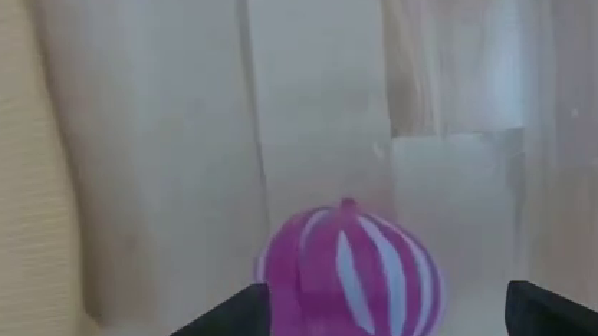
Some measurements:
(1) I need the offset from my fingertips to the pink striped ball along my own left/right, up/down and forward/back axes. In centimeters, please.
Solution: To touch the pink striped ball, the robot must shift its gripper 1 centimeter left, 0 centimeters up and 0 centimeters forward.
